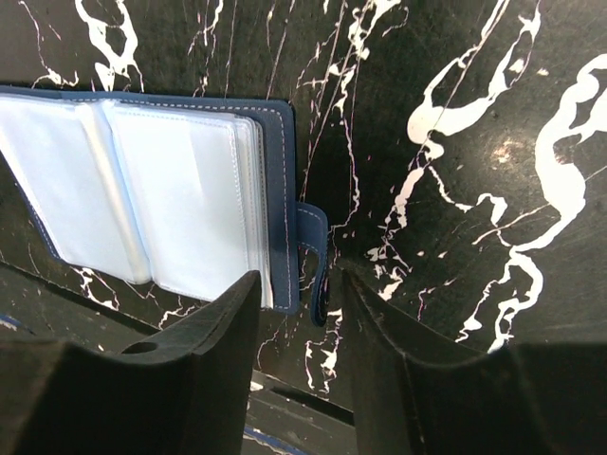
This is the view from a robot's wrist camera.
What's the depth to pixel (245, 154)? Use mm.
Looks like 142 millimeters.
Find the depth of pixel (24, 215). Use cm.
It's roughly 22.0 centimeters from the lens.
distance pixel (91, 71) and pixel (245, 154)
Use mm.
Straight line: 76 millimeters.
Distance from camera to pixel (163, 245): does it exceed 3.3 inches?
yep
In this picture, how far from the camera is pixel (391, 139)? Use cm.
Roughly 13.1 centimeters.
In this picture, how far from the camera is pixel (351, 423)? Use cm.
24.3 centimeters or so.
